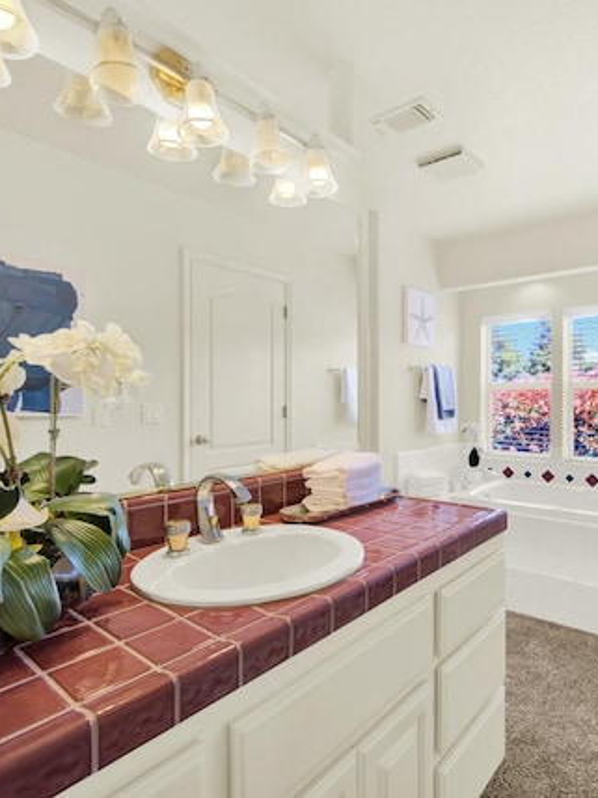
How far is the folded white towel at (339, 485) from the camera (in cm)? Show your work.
Endpoints: (305, 485), (381, 484)
Real size ≈ 25.3 cm
Apparent size = √((381 − 305)² + (485 − 484)²) = 76 px
Focal length ≈ 480 px
Distance = focal length × real size / apparent size = 480 × 25.3 / 76 = 159.8 cm
